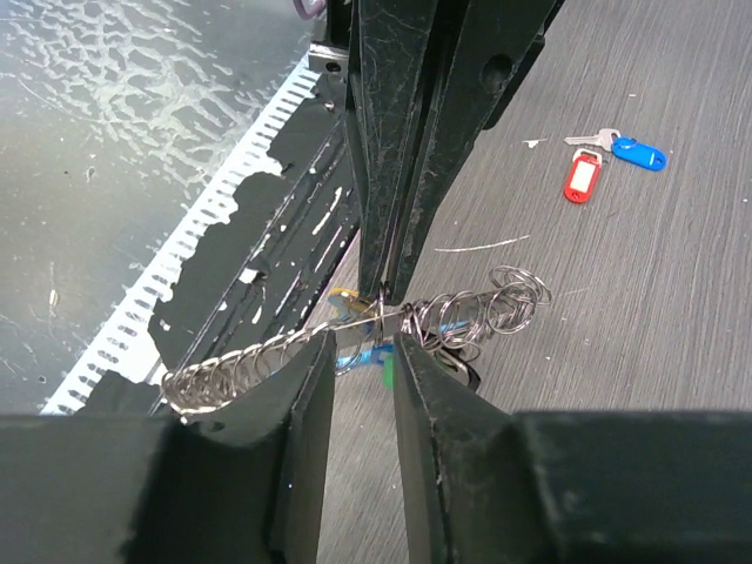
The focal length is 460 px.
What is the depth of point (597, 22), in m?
0.476
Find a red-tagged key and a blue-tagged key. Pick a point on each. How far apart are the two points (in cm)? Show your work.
Red-tagged key: pixel (585, 161), depth ≈ 40.2 cm
Blue-tagged key: pixel (632, 152), depth ≈ 41.0 cm
Difference in the image plane ≈ 4.8 cm
Depth difference = 41.0 - 40.2 = 0.8 cm
Straight-line distance = sqrt(difference in the image plane^2 + depth difference^2) = sqrt(4.8^2 + 0.8^2) = 4.9 cm
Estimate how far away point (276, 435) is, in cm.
7.0
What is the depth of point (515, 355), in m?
0.340
